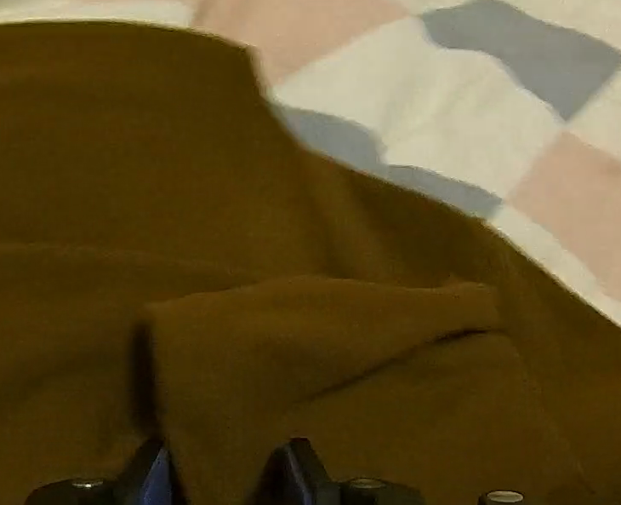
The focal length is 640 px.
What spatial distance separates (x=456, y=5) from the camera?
43.1 cm

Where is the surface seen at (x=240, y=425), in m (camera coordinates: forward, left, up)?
(0.158, 0.017, -0.043)

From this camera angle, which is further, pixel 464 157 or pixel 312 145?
pixel 464 157

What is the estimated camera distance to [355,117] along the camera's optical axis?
0.977ft

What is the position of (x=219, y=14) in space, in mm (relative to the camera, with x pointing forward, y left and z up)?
(289, 40, 113)

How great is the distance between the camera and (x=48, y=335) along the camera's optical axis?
155 millimetres

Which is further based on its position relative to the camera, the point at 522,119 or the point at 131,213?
the point at 522,119

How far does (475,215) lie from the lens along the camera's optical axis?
0.279 meters

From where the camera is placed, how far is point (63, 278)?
0.548ft

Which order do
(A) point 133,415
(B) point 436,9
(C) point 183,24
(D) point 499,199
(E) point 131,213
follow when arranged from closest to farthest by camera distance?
(A) point 133,415 → (E) point 131,213 → (C) point 183,24 → (D) point 499,199 → (B) point 436,9

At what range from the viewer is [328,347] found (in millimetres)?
176

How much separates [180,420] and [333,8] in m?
0.264

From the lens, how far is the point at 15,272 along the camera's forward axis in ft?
0.525

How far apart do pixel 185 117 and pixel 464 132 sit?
176 millimetres

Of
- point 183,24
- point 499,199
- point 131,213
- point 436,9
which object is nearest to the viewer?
point 131,213

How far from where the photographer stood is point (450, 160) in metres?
0.322

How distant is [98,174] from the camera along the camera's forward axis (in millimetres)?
194

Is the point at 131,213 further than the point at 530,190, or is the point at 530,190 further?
the point at 530,190

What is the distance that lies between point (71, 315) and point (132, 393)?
2.7 cm

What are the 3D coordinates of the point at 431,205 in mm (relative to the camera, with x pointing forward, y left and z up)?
(270, -52, 20)

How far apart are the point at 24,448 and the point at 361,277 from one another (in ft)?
0.442

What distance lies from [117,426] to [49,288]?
42 mm

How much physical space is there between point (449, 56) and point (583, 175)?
11.5cm
